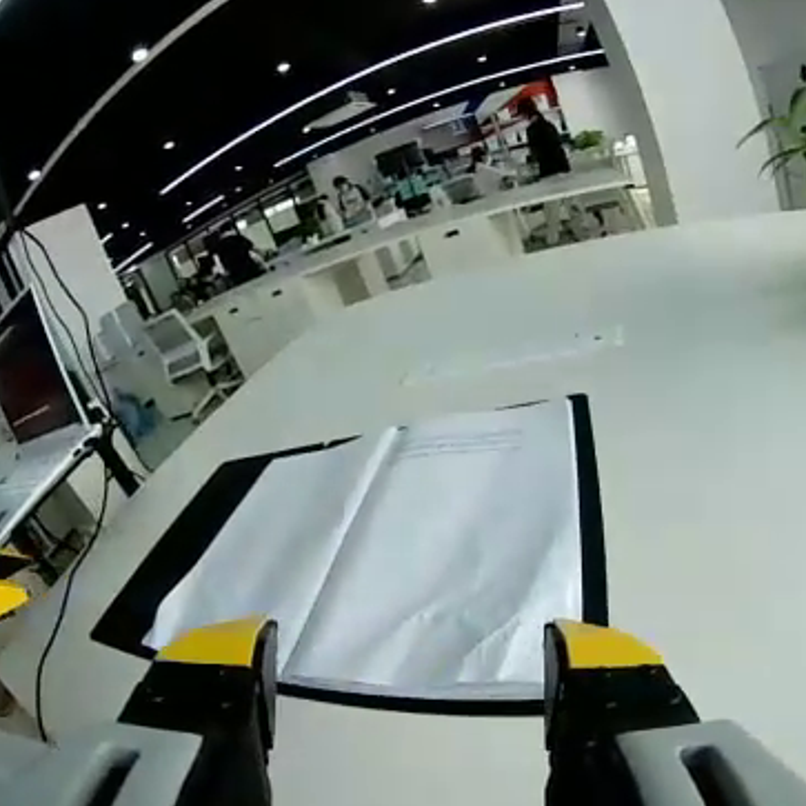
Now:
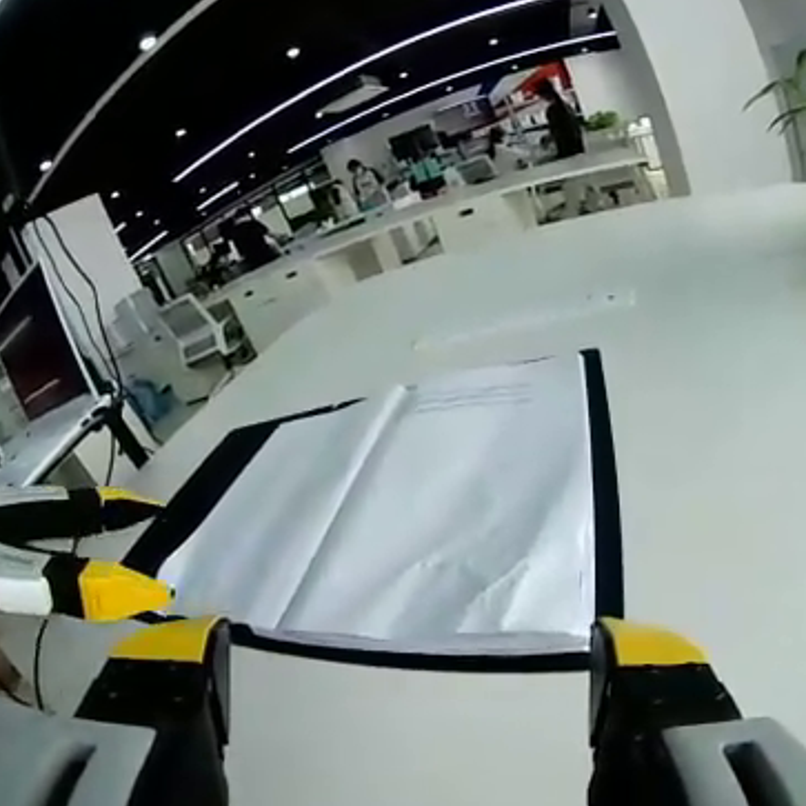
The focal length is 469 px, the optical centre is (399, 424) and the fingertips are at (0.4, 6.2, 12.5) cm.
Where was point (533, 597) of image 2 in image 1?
[527, 650]
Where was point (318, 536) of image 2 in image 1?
[316, 583]
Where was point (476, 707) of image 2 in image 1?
[475, 748]
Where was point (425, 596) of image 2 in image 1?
[423, 646]
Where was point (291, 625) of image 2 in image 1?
[296, 670]
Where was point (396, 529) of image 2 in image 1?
[393, 579]
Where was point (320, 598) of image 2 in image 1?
[322, 645]
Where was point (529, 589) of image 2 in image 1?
[522, 642]
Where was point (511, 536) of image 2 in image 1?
[504, 590]
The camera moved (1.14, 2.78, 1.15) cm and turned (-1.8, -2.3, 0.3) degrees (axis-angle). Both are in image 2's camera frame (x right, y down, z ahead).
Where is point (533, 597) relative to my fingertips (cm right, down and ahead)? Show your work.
Match in image 1: (527, 650)
Lens distortion: too large to triangulate
Depth by eye ≈ 21.2 cm
Right of the camera ≈ 6.6 cm
Down from the camera ≈ 8.5 cm
Offset = (right, down, depth) − fingertips = (6.6, 8.5, 21.2) − (0.4, 6.2, 12.5) = (6.2, 2.3, 8.7) cm
Would closing now pinch that exact spot? no
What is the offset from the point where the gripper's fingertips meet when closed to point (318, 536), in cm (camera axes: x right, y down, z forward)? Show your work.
Match in image 1: (316, 583)
Lens distortion: too large to triangulate
Depth by eye ≈ 33.7 cm
Right of the camera ≈ -6.0 cm
Down from the camera ≈ 8.3 cm
Offset = (right, down, depth) − fingertips = (-6.0, 8.3, 33.7) − (0.4, 6.2, 12.5) = (-6.4, 2.1, 21.2) cm
Would closing now pinch that exact spot? no
